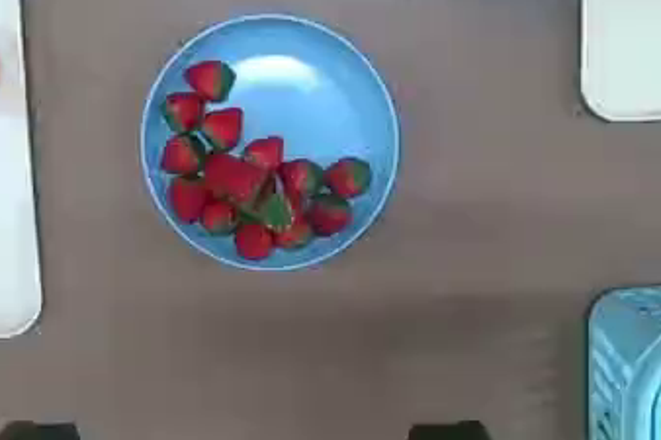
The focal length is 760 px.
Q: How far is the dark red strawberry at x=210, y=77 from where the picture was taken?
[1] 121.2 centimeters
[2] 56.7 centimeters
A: 2
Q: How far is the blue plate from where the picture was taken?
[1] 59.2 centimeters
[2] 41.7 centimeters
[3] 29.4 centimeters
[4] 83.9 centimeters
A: 1
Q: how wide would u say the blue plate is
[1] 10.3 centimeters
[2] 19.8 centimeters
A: 2
